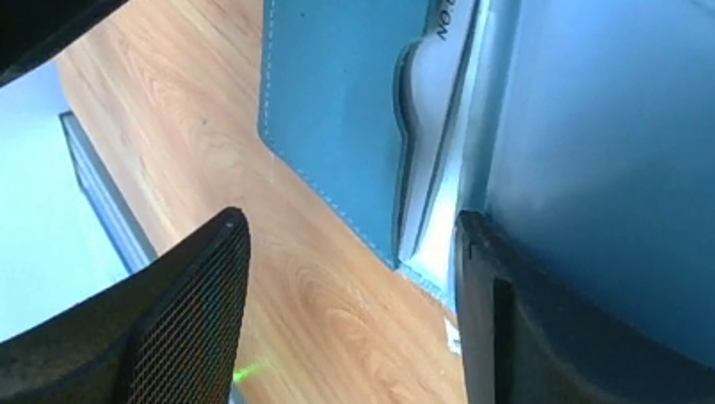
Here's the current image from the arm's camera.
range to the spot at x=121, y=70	40.2 cm.
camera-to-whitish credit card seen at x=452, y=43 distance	13.3 cm.
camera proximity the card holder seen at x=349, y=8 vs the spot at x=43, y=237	The card holder seen at x=349, y=8.
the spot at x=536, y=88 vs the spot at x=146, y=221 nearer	The spot at x=536, y=88.
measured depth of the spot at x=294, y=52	17.8 cm.
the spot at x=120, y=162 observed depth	50.9 cm.
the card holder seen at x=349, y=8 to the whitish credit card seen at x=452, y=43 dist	3.1 cm.
